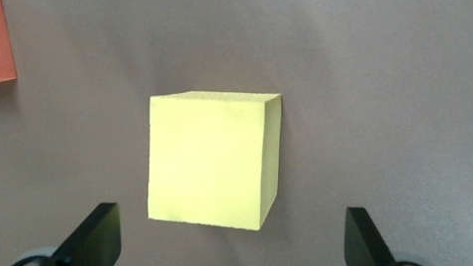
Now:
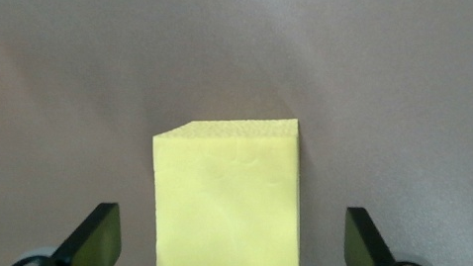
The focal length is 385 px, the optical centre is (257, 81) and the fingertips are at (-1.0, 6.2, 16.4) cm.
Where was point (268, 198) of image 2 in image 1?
[239, 152]
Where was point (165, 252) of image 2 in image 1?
[155, 191]
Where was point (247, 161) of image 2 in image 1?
[224, 121]
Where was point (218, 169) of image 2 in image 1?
[200, 126]
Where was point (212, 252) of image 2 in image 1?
[192, 193]
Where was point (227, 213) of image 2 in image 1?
[205, 162]
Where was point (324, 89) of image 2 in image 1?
[306, 70]
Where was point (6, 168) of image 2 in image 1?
[38, 122]
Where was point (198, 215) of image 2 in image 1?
[182, 162]
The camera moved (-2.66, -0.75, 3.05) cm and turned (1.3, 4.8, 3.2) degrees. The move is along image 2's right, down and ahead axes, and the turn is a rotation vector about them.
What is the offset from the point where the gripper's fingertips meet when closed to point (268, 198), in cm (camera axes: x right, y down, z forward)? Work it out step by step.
In image 1: (239, 152)
Lens distortion: small
Corrected for the turn = (239, 152) rotated by (-1.3, -4.8, -3.2) degrees = (211, 163)
Disparity in x = 211 - 268 = -57 px
Pixels from centre = 211 - 257 = -46 px
Depth = (focal length * move right - pixels from centre * move ahead) / disparity = (385 * (-2.66) - (-46) * 3.05) / (-57) = (-1024.1 - (-140.3)) / (-57) = -883.8 / (-57) = 15.5 cm
Right of the camera = (x - centre x) * depth / focal length = (268 - 257) * 15.5 / 385 = 0.4 cm
Down from the camera = (y - centre y) * depth / focal length = (198 - 81) * 15.5 / 385 = 4.7 cm
Offset = (right, down, depth) - fingertips = (0.4, 4.7, 15.5) - (-1.0, 6.2, 16.4) = (1.4, -1.5, -0.9) cm
Would closing now pinch that exact spot? maybe
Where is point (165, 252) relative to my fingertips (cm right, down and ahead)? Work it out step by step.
In image 1: (155, 191)
Lens distortion: small
Corrected for the turn = (155, 191) rotated by (-1.3, -4.8, -3.2) degrees = (126, 210)
Disparity in y = 210 - 252 = -42 px
Pixels from centre = 210 - 81 = 129 px
Depth = (focal length * move down - pixels from centre * move ahead) / disparity = (385 * (-0.75) - 129 * 3.05) / (-42) = (-288.75 - 393.45) / (-42) = -682.2 / (-42) = 16.2 cm
Right of the camera = (x - centre x) * depth / focal length = (165 - 257) * 16.2 / 385 = -3.9 cm
Down from the camera = (y - centre y) * depth / focal length = (252 - 81) * 16.2 / 385 = 7.2 cm
Offset = (right, down, depth) - fingertips = (-3.9, 7.2, 16.2) - (-1.0, 6.2, 16.4) = (-2.9, 1.0, -0.2) cm
Would closing now pinch that exact spot? maybe
